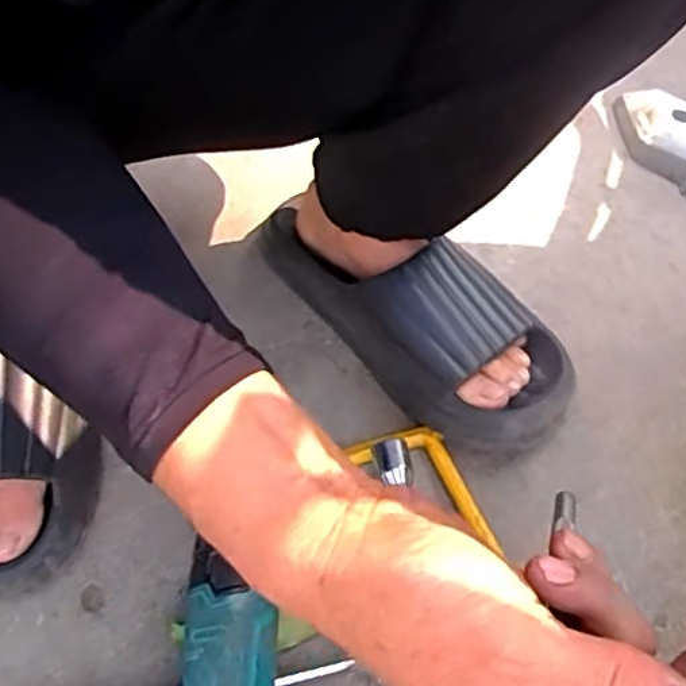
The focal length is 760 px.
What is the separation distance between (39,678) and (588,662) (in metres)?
0.352

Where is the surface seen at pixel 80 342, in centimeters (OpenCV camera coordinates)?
(-9.2, 0.0, 26.9)

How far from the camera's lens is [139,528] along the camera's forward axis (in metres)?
0.496

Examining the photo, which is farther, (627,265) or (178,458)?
(627,265)

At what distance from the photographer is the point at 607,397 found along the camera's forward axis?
1.886 feet

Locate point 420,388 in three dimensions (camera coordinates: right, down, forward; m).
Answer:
(0.055, 0.033, 0.534)

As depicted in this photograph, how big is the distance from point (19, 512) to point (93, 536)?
0.160 ft

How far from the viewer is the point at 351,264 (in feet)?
1.864

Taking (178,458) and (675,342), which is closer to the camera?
(178,458)

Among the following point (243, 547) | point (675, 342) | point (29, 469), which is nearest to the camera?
point (243, 547)

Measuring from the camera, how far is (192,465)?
0.258 meters

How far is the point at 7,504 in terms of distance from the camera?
47.1cm

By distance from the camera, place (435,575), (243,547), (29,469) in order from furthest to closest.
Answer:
1. (29,469)
2. (243,547)
3. (435,575)

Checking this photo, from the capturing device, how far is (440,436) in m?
0.534

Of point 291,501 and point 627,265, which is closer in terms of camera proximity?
point 291,501

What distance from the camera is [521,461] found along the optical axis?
0.534 meters

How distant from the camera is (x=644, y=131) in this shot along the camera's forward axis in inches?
28.74

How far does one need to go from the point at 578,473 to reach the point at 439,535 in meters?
0.334

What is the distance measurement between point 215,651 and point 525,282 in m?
0.394

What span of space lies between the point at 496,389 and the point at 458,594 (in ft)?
1.053

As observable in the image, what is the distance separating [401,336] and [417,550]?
12.19 inches

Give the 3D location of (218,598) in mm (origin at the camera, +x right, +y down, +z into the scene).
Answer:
(-67, 138, 405)

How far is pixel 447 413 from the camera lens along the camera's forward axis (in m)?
0.524
